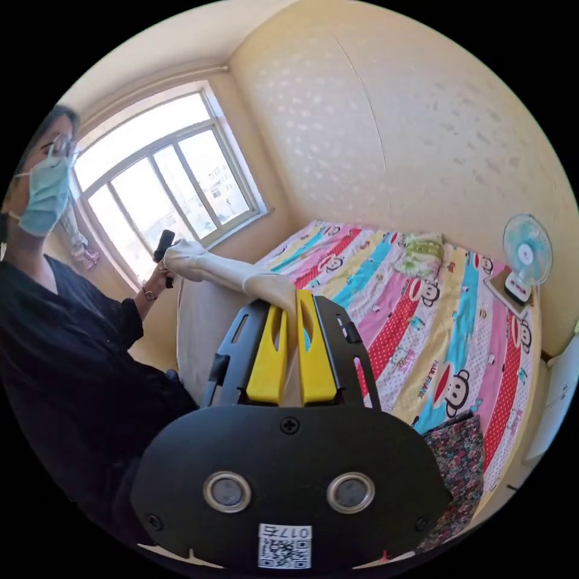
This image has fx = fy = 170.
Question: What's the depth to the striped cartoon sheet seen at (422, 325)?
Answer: 54.6 cm.

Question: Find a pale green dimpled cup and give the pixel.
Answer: Not visible.

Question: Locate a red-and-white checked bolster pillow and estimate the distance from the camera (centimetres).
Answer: Red-and-white checked bolster pillow not visible.

